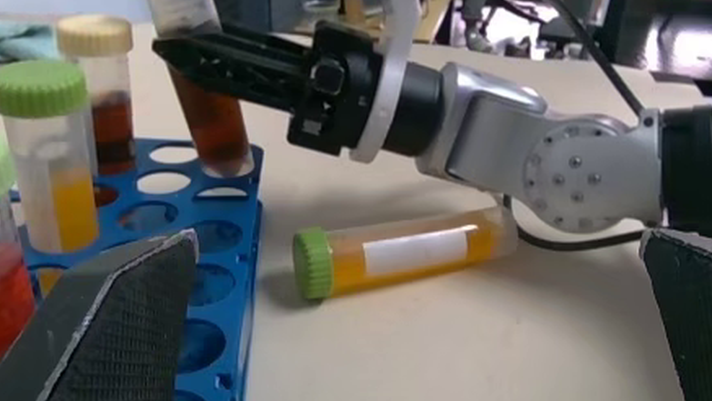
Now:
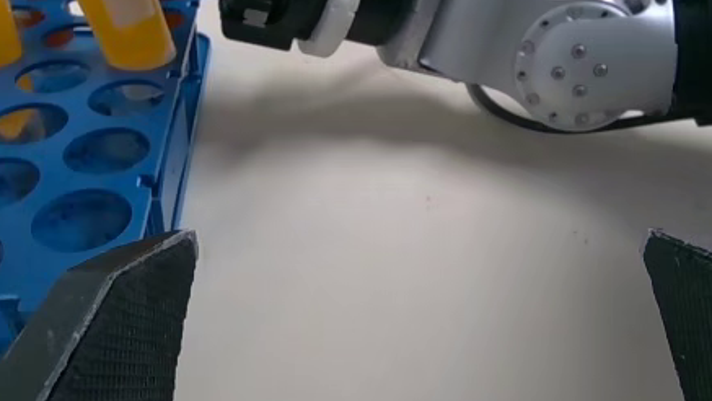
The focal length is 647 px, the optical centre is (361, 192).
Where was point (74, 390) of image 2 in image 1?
on the gripper
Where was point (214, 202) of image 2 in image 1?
[277, 385]
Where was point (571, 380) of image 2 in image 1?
out of view
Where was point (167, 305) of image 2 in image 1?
on the gripper
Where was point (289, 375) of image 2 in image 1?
out of view
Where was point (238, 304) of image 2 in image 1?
out of view
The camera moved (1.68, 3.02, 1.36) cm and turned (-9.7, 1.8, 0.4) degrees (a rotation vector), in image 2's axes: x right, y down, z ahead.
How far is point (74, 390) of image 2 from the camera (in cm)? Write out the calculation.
Same point in image 1: it moves with the camera, so can't triangulate
Depth by eye ≈ 6.3 cm
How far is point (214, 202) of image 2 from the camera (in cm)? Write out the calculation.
Same point in image 1: (277, 385)
Lens distortion: small
Corrected for the turn = (277, 385) rotated by (9.7, -1.8, -0.4) degrees = (260, 272)
Parallax in y = 272 - 202 = 70 px
Pixels from centre = 272 - 192 = 80 px
Depth = (focal length * move down - pixels from centre * move ahead) / parallax = (647 * 3.02 - 80 * 1.36) / 70 = (1953.94 - 108.8) / 70 = 1845.14 / 70 = 26.4 cm
